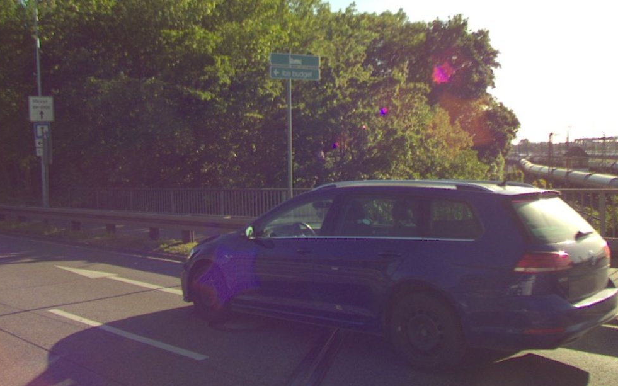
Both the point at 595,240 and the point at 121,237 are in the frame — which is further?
the point at 121,237

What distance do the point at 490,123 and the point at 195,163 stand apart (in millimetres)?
34469

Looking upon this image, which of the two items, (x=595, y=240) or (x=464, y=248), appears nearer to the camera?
(x=595, y=240)

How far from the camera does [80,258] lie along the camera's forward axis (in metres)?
12.5

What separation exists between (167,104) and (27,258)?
1089 centimetres

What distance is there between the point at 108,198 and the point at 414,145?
10.2 metres

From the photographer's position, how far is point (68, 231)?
60.5 feet

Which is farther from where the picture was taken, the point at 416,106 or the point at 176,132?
the point at 416,106

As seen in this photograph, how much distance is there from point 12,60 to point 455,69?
34.8 m

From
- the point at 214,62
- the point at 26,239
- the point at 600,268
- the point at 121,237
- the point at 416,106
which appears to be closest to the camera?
the point at 600,268

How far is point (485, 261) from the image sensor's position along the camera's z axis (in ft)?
15.2

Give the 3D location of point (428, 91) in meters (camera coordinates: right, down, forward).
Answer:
(4.50, -3.73, 23.98)

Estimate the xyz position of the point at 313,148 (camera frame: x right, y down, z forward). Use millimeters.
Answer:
(123, -1324, 19246)

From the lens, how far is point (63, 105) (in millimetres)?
25273

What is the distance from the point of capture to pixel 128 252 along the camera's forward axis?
519 inches

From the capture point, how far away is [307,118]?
60.8ft

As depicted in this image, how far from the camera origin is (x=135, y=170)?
20.9 meters

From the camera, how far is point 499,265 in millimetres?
4505

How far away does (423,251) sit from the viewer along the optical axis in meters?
4.96

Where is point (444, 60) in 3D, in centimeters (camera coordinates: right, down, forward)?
(1126, -1077, 5281)

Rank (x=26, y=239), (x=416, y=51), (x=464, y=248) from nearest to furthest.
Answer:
(x=464, y=248)
(x=26, y=239)
(x=416, y=51)

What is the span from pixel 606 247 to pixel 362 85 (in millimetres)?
15547

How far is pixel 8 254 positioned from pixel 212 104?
28.4ft
